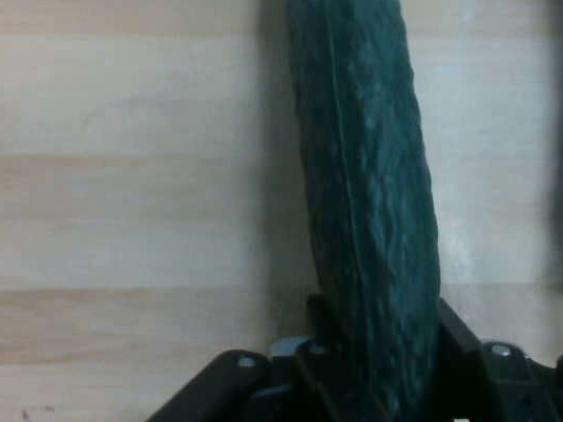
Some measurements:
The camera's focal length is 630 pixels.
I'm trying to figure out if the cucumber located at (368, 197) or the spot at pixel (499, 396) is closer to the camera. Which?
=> In the comparison between the cucumber located at (368, 197) and the spot at pixel (499, 396), the closer to the camera is the spot at pixel (499, 396).
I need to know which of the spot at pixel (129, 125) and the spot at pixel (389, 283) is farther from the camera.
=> When the spot at pixel (129, 125) and the spot at pixel (389, 283) are compared by camera distance, the farther is the spot at pixel (129, 125).
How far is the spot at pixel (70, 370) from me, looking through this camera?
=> The z-distance from the camera to the spot at pixel (70, 370) is 20.8 cm.
